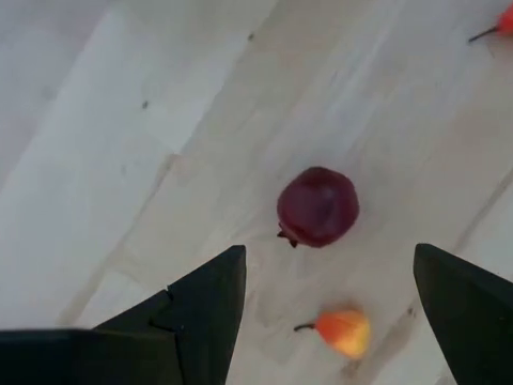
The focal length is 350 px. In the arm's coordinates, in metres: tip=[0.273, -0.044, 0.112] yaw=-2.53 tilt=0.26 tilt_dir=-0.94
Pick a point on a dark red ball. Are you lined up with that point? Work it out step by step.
Dark red ball: pixel (316, 205)
Going straight down, the gripper lands at: (315, 215)
Error right in the picture ~ 0.000 m
Error up in the picture ~ 0.005 m
Picture right, in the arm's axes = (cos(yaw), sin(yaw)) = (cos(-2.53), sin(-2.53)) = (-0.819, -0.574)
Picture up, in the arm's axes = (-sin(yaw), cos(yaw)) = (0.574, -0.819)
Move = error right * picture right + error up * picture up = 0.000 * (-0.819, -0.574) + 0.005 * (0.574, -0.819) = (0.003, -0.004) m
Target = tip + move = (0.273, -0.044) + (0.003, -0.004) = (0.276, -0.048) m
Distance to move = sqrt(0.003**2 + (-0.004)**2) = 0.005 m
Lined up (within 0.02 m)? 0.005 < 0.02, so yes
